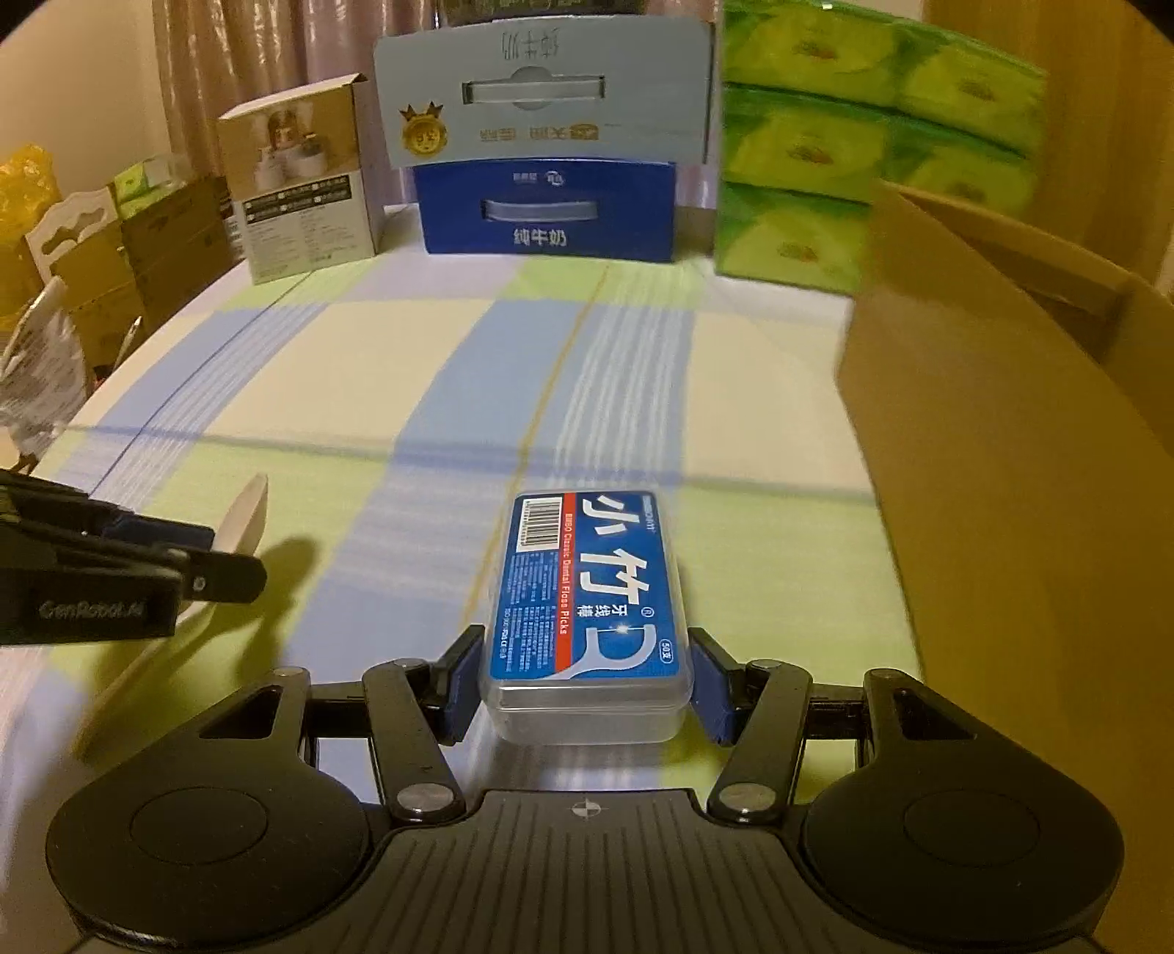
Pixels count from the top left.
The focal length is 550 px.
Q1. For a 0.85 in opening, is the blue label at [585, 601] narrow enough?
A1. No.

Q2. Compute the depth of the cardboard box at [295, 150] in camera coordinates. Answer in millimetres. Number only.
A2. 359

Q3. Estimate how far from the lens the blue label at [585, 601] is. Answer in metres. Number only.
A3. 0.129

